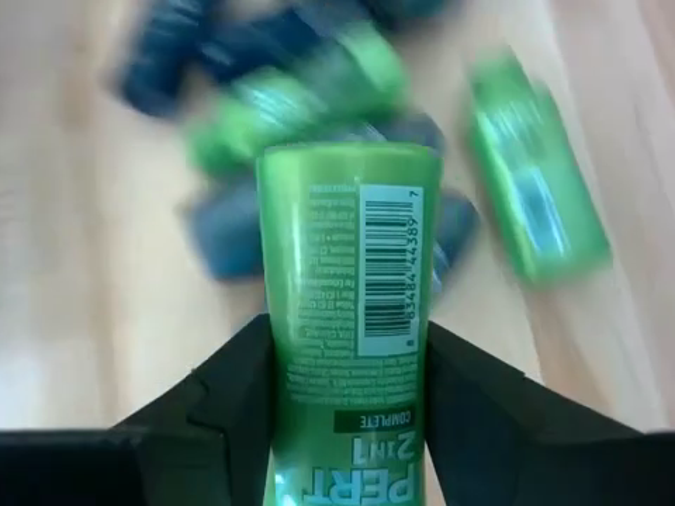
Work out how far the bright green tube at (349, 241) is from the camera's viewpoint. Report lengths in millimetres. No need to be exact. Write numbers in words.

seventy-eight millimetres

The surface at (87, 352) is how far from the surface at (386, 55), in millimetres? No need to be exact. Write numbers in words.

one hundred eighty-three millimetres

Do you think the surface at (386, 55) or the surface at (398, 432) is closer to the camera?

the surface at (398, 432)

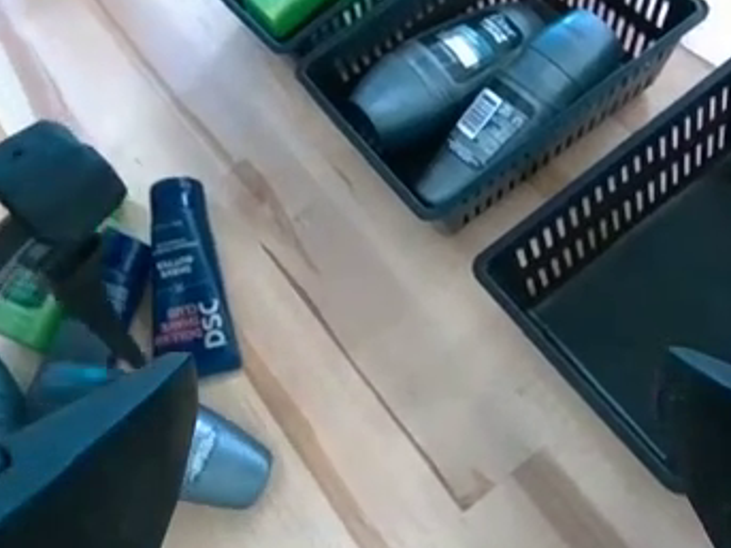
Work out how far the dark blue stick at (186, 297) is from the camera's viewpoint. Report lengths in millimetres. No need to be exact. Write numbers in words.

three hundred forty-five millimetres

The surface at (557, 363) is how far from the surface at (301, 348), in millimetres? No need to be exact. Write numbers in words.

one hundred thirty millimetres

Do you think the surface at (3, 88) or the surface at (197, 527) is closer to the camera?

the surface at (197, 527)

